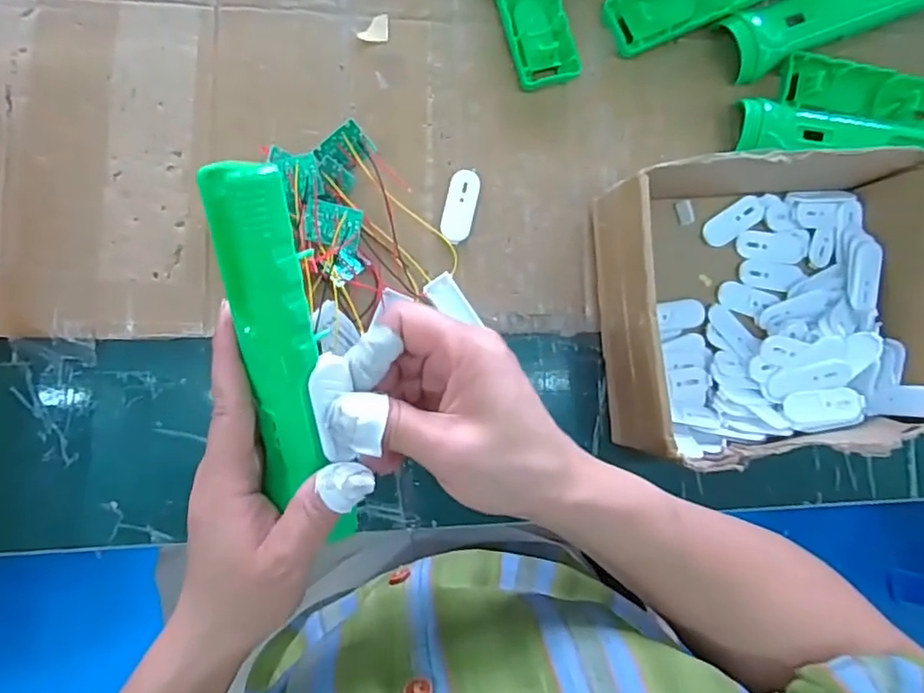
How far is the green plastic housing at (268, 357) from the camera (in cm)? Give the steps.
Opposite edges: (225, 160), (297, 492)
True size ≈ 13.6 cm
Size in the image = sqrt((297 - 225)^2 + (492 - 160)^2) = 340 px
Focal length ≈ 600 px
Depth = focal length * true size / size in the image = 600 * 13.6 / 340 = 24.0 cm
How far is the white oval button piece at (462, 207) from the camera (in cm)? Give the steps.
Opposite edges: (468, 169), (451, 244)
True size ≈ 5.2 cm
Size in the image = sqrt((468 - 451)^2 + (244 - 169)^2) = 77 px
Depth = focal length * true size / size in the image = 600 * 5.2 / 77 = 40.5 cm
